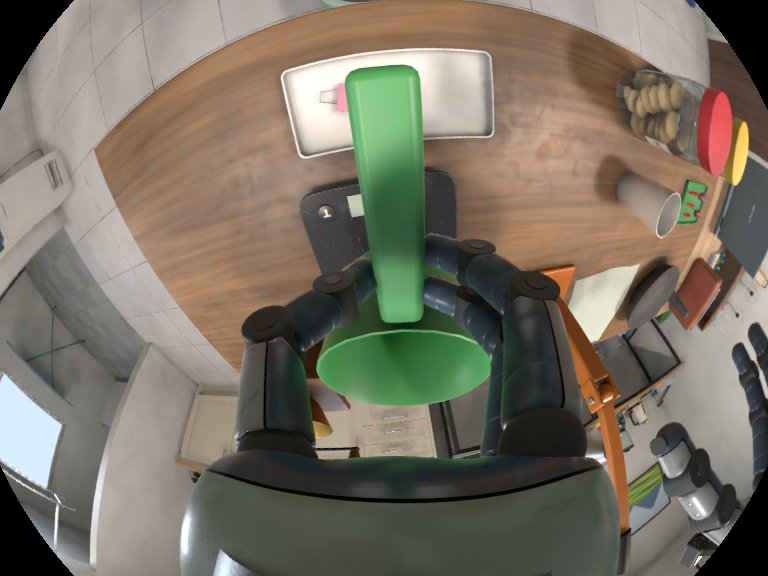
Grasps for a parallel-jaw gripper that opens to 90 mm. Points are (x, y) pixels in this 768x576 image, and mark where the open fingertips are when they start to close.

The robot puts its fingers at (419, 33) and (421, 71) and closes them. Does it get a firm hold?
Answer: Yes

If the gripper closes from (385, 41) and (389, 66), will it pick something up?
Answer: Yes

